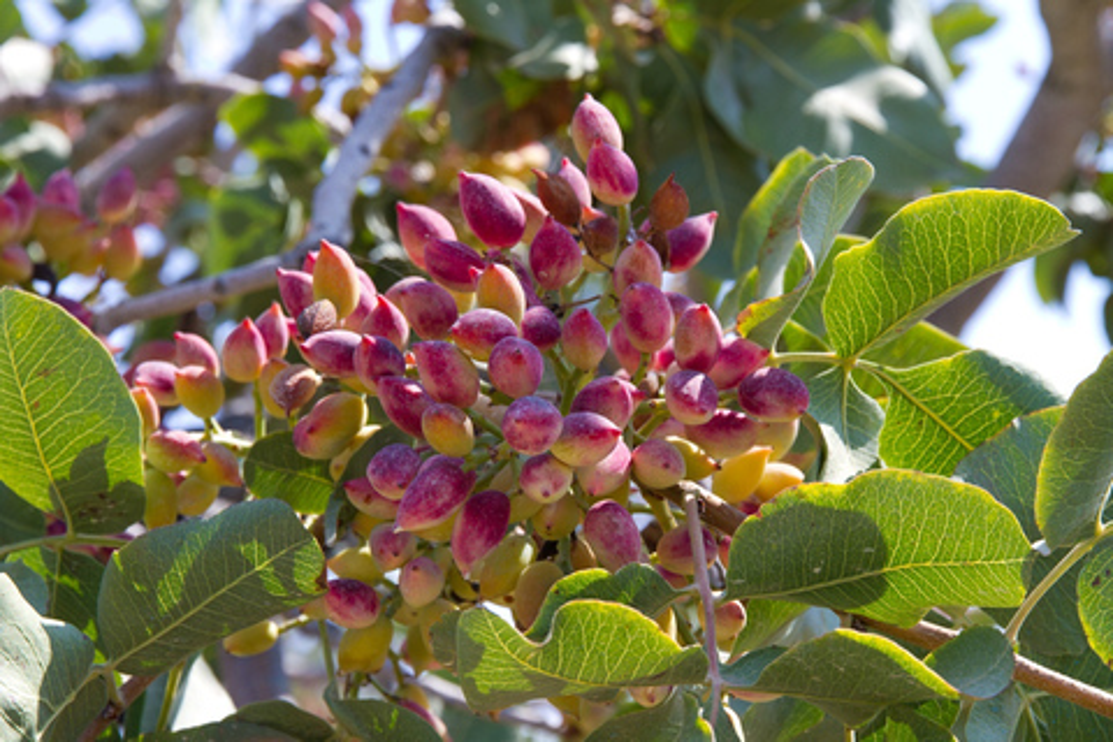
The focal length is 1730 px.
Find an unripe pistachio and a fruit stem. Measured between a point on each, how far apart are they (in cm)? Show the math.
Unripe pistachio: pixel (478, 527), depth: about 39.8 cm
Fruit stem: pixel (706, 601), depth: about 38.6 cm
Gap across the image: about 5.4 cm
Depth gap = 39.8 - 38.6 = 1.2 cm
Total distance = sqrt(gap across the image^2 + depth gap^2) = sqrt(5.4^2 + 1.2^2) = 5.5 cm
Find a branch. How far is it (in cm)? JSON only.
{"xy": [325, 193], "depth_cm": 63.6}
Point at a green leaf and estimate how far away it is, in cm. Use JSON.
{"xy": [882, 548], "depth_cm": 38.6}
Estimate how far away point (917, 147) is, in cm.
69.9
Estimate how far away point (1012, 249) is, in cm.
42.0
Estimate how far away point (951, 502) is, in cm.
37.5
